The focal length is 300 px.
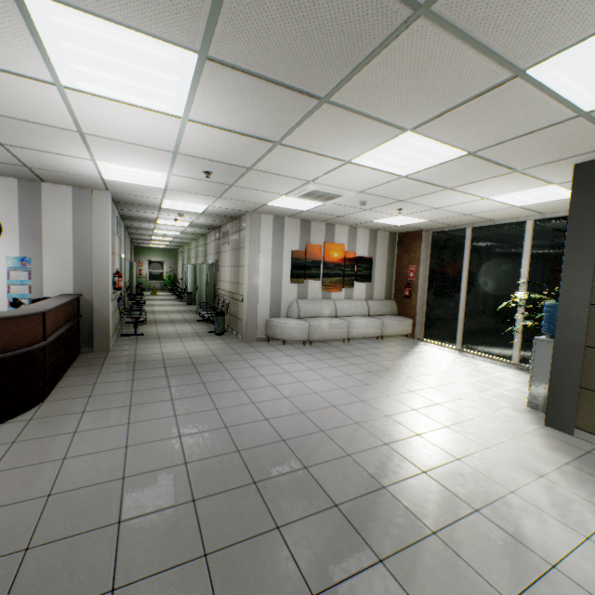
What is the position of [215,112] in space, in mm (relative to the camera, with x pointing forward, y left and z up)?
(2824, 781, 1752)

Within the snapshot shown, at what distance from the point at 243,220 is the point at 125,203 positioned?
9.11 feet

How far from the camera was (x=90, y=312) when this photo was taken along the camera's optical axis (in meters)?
6.09

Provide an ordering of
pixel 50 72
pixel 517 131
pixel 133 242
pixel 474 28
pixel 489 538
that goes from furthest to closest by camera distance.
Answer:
pixel 133 242, pixel 517 131, pixel 50 72, pixel 489 538, pixel 474 28

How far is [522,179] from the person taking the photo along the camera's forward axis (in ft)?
13.9

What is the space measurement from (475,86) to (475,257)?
6256 millimetres

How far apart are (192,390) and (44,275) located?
3.96 meters

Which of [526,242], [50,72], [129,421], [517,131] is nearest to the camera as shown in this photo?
[50,72]

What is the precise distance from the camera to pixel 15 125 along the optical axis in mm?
3270

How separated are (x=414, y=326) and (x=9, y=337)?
29.3 ft

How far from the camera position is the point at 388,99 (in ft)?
8.13

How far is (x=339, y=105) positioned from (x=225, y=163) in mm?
2075

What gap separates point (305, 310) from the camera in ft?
26.5

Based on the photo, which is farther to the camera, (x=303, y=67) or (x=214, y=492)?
(x=214, y=492)

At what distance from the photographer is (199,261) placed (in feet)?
46.0

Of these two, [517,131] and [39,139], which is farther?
[39,139]

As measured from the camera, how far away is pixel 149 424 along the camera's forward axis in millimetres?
3430

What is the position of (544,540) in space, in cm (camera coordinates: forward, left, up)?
(211, -175, -173)

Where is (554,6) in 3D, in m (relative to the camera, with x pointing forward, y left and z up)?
(1.59, -1.37, 1.55)

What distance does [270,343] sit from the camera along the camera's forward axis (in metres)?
7.64

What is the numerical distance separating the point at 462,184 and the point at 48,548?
19.4 ft

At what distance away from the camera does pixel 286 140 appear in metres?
3.35

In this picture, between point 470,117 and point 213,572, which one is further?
point 470,117
